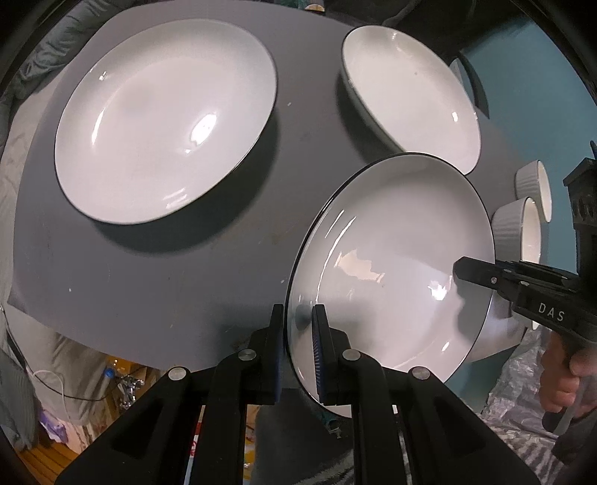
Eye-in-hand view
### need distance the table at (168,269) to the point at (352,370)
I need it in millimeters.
~138 mm

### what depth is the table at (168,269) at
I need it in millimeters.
It's about 146 mm away.

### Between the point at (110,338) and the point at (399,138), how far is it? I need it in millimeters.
Around 302 mm.

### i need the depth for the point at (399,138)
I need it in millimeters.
168 mm or so.

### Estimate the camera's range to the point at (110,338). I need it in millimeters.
Close to 134 mm.

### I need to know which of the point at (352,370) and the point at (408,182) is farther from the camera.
That's the point at (408,182).

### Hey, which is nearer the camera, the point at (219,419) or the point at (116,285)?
Closer: the point at (219,419)

